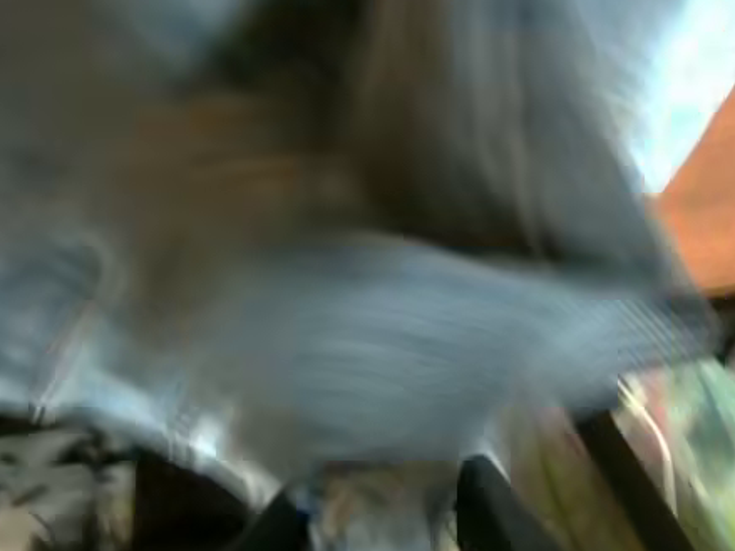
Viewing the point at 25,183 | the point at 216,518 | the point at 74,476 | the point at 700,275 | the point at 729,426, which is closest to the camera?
the point at 25,183

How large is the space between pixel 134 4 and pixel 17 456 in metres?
0.243

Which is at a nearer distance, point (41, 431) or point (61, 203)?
point (61, 203)

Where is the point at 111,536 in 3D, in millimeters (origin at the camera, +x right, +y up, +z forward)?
(-121, -124, 263)

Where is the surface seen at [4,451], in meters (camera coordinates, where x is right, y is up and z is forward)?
(-0.190, -0.093, 0.296)

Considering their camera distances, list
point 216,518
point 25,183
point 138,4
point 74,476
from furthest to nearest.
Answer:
1. point 74,476
2. point 216,518
3. point 25,183
4. point 138,4

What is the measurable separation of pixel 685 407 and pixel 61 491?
128.4 cm

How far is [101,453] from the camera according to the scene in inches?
12.08

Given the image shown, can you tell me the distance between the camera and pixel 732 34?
25.0 cm

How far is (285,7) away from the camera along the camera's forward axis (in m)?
0.206

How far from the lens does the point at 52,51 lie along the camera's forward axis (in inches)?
7.82

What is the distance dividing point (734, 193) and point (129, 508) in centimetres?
38.8

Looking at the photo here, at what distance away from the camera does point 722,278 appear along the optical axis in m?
0.382

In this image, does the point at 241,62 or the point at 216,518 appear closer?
the point at 241,62

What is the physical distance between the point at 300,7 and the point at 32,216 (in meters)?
0.135

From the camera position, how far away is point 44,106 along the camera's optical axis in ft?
0.690

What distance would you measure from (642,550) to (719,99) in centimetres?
24.8

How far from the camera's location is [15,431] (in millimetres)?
291

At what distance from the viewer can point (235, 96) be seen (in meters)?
0.225

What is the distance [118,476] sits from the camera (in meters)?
0.286

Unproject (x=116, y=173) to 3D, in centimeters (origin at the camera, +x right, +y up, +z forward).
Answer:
(-10.1, 4.1, 22.6)

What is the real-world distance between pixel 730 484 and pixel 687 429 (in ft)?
0.477
